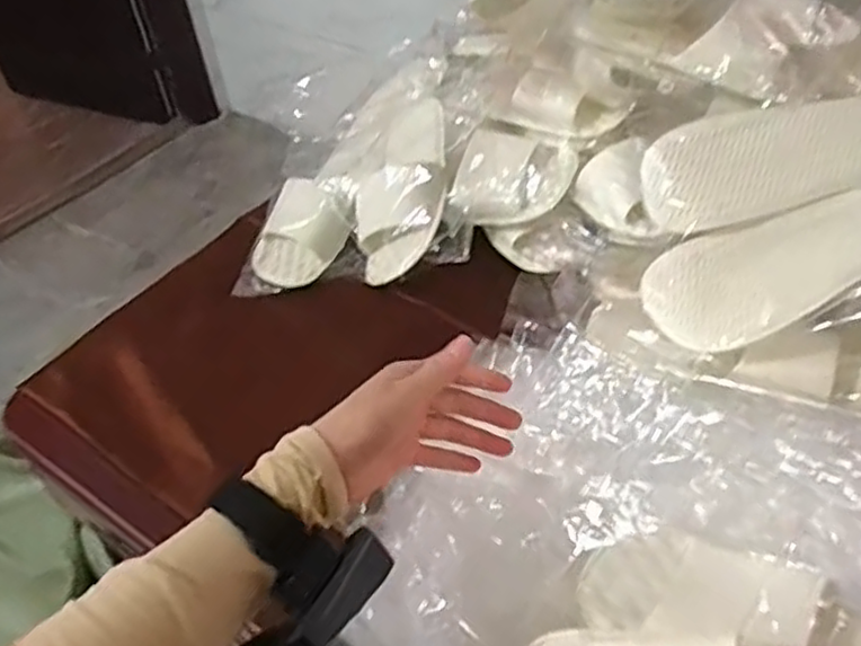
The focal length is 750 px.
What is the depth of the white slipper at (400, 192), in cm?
81.8
